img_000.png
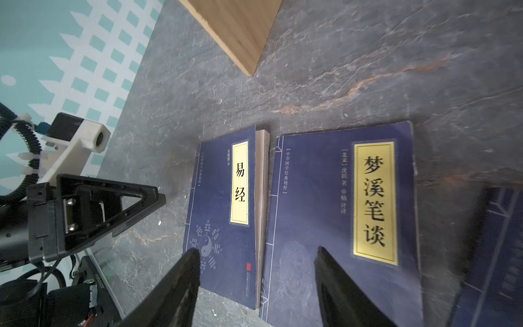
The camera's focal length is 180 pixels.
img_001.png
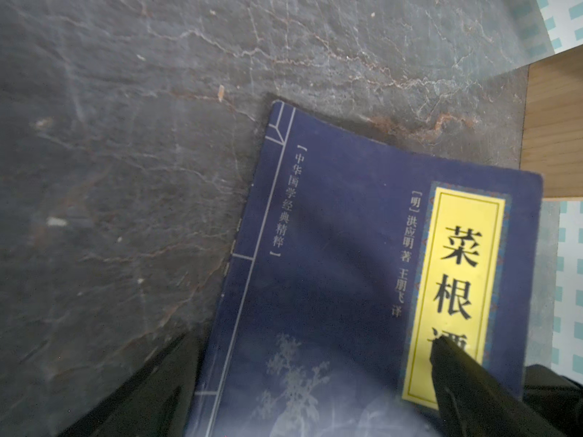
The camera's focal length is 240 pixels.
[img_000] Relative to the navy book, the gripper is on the left.
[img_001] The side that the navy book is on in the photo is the right.
